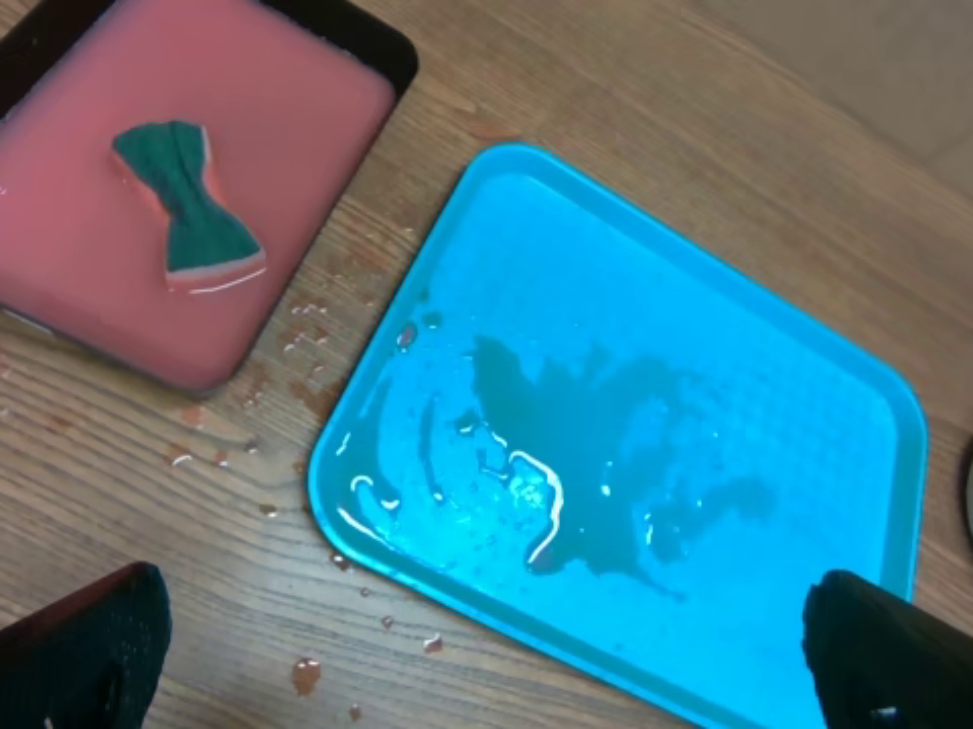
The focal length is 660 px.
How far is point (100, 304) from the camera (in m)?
0.343
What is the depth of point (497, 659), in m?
0.368
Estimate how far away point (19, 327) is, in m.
0.335
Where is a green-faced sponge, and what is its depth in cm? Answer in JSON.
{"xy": [165, 150], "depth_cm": 35.9}
